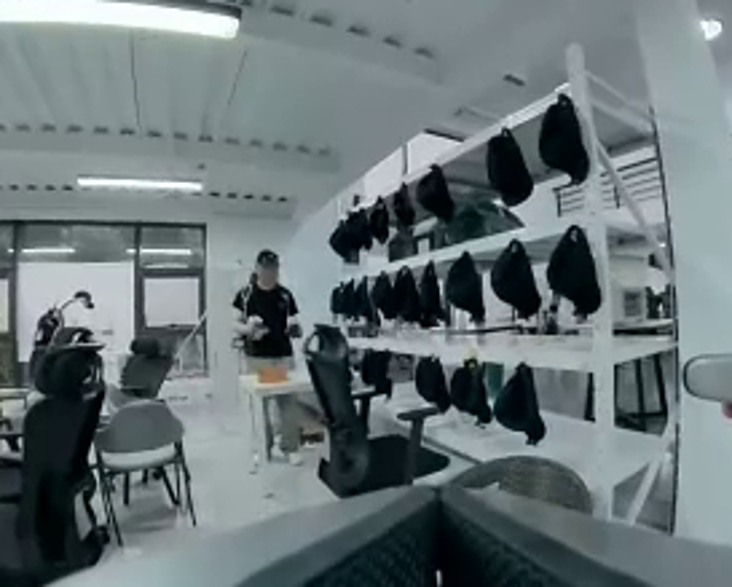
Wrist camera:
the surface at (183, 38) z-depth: 2210 mm
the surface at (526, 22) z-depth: 1802 mm
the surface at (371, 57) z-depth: 2283 mm
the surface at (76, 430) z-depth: 1201 mm
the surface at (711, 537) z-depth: 1017 mm
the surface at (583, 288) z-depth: 1001 mm
